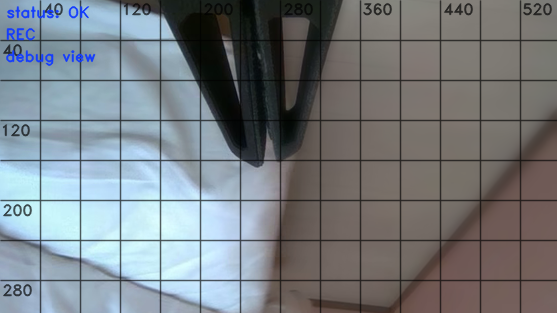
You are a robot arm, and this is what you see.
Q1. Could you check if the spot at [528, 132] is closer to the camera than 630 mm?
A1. No

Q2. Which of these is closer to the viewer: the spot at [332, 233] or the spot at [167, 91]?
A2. The spot at [167, 91]

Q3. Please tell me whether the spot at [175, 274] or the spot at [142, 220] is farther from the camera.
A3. The spot at [175, 274]

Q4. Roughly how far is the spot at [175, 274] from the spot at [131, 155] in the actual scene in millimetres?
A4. 220 mm

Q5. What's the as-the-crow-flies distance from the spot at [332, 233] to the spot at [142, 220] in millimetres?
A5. 1341 mm

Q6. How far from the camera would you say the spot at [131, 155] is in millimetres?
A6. 525 mm

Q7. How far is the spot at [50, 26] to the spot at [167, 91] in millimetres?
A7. 188 mm

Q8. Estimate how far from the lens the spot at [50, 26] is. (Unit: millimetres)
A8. 590 mm

